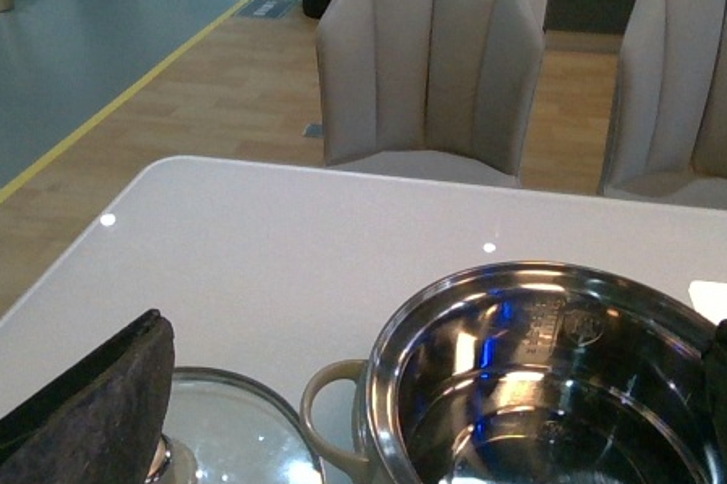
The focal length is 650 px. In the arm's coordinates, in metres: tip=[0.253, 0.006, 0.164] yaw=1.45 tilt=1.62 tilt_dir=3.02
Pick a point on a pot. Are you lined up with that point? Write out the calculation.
Pot: pixel (533, 434)
Where the gripper would land if lowered vertically: below the image
Gap right in the image ≈ 0.110 m
Gap up in the image ≈ 0.238 m
Image right, in the arm's axes = (cos(yaw), sin(yaw)) = (cos(1.45), sin(1.45)) = (0.121, 0.993)
Image up, in the arm's axes = (-sin(yaw), cos(yaw)) = (-0.993, 0.121)
Move = gap right · image right + gap up · image up = 0.110 · (0.121, 0.993) + 0.238 · (-0.993, 0.121) = (-0.223, 0.138) m
New position = tip + move = (0.253, 0.006) + (-0.223, 0.138) = (0.030, 0.144) m
Distance to move = √((-0.223)² + 0.138²) = 0.262 m
Lined up (within 0.02 m)? 0.262 ≥ 0.02, so no
